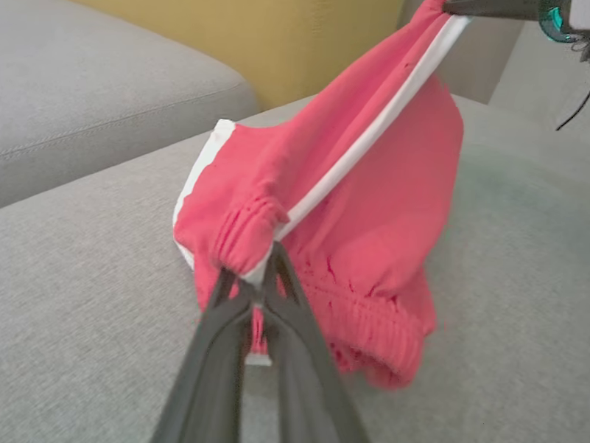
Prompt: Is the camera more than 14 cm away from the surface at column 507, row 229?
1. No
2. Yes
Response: 2

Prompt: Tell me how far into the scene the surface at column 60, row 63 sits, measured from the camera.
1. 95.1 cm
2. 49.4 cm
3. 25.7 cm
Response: 2

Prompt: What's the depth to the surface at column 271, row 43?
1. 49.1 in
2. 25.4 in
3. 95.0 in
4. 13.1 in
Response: 2

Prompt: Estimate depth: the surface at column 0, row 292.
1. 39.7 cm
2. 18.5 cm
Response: 2

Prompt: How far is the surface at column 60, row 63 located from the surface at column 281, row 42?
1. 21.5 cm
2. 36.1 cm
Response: 2

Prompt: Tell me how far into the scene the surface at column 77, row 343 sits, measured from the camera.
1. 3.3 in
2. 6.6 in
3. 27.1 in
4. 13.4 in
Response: 2

